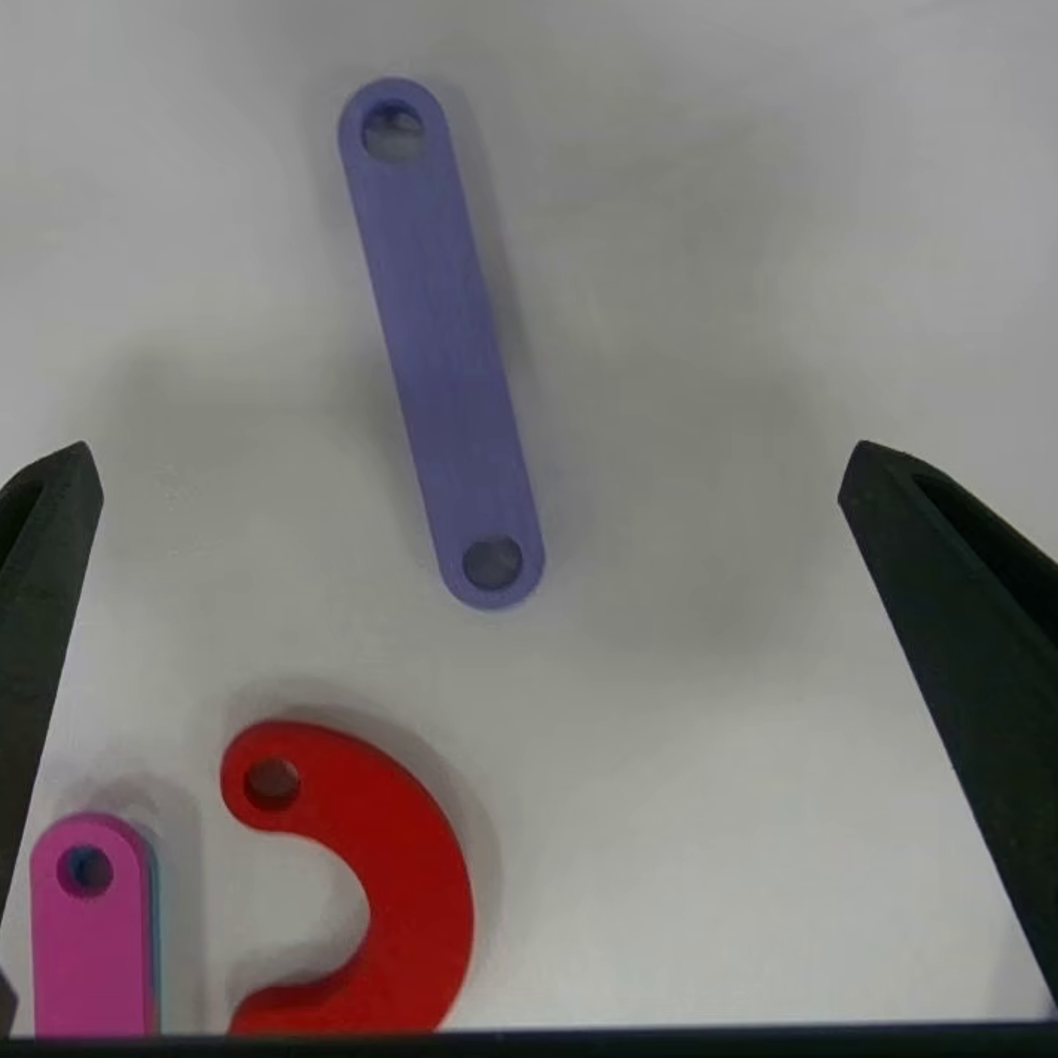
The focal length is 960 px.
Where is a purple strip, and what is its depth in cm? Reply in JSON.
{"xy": [439, 331], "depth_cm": 15.6}
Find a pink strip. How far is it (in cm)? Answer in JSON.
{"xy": [94, 939], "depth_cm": 16.3}
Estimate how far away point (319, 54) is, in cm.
16.1
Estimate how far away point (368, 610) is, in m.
0.168
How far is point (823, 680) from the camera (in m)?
0.166
